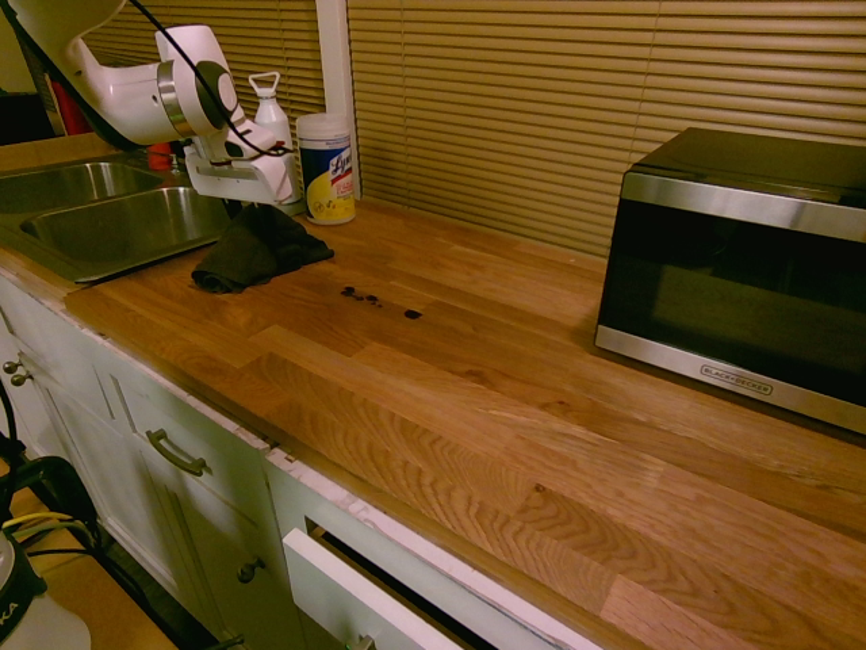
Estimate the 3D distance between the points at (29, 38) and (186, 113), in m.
0.170
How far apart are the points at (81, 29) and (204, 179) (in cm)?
37.2
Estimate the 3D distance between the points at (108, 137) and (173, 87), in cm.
11.1
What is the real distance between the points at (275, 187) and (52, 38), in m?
0.322
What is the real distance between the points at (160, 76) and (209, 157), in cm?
15.3
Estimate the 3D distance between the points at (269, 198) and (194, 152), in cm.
16.0
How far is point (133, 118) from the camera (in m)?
0.677
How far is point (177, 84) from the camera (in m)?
0.666
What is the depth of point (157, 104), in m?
0.672
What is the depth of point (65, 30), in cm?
52.0
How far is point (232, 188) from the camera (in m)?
0.865
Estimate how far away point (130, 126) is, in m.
0.683
